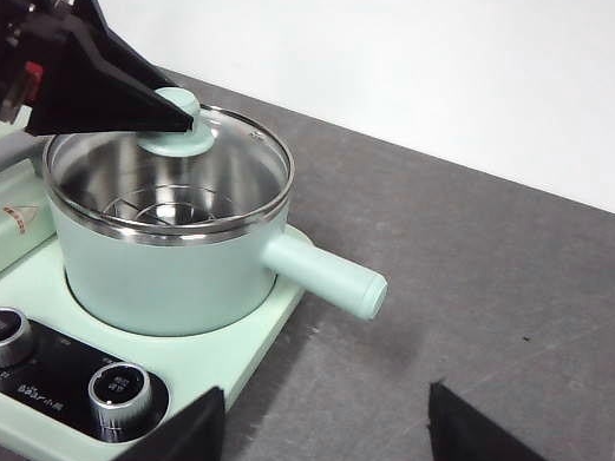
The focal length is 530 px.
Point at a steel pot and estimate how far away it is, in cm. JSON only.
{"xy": [176, 242], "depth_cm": 30.3}
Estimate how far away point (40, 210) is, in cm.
38.5
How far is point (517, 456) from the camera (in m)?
0.087
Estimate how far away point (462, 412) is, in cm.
10.5
